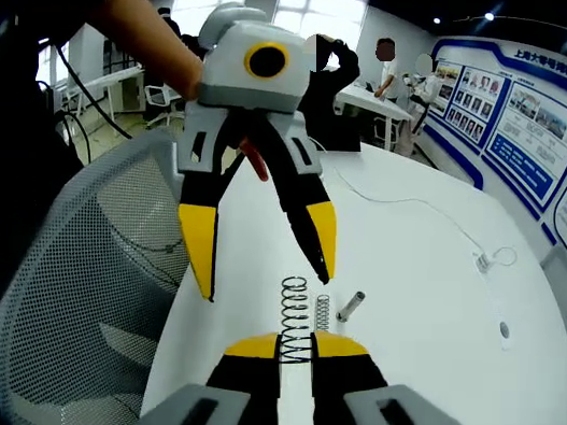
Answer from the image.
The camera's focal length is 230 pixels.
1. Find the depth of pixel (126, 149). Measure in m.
0.226
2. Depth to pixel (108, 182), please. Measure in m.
0.207
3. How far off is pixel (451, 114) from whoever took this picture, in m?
2.556
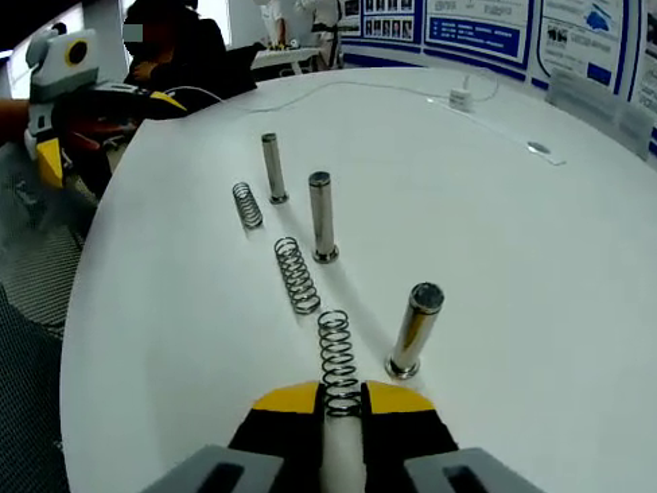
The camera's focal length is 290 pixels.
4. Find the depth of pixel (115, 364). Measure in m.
0.127
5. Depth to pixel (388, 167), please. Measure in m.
0.270
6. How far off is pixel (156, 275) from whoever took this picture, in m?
0.180
